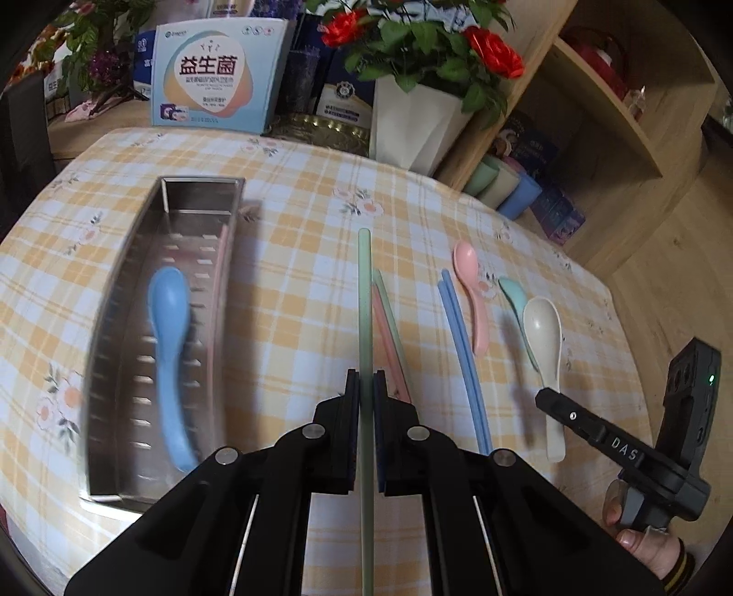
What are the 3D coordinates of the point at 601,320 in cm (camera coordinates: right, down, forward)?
(50.9, 3.4, 44.8)

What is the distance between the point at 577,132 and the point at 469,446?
0.920 meters

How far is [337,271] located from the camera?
0.269 meters

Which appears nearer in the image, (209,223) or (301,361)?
(301,361)

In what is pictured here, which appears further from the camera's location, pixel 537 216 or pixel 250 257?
pixel 537 216

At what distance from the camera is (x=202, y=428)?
0.152 meters

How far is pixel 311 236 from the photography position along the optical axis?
0.935ft

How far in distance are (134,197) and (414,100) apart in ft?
1.286

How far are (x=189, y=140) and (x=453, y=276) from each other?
445 mm

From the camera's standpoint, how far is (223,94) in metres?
0.364

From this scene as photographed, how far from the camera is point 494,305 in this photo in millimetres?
325

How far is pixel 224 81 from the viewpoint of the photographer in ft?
1.121

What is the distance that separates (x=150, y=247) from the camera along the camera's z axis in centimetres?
20.8

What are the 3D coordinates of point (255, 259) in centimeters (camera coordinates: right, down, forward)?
(-10.1, -4.2, 24.5)

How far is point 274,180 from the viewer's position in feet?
1.054

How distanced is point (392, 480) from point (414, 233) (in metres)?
0.323

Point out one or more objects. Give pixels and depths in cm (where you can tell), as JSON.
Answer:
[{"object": "table", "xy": [298, 275], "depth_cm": 25.1}, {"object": "blue spoon", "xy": [169, 349], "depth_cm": 15.5}, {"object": "green chopstick", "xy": [364, 312]}, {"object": "pink chopstick", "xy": [385, 335], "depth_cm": 24.5}]
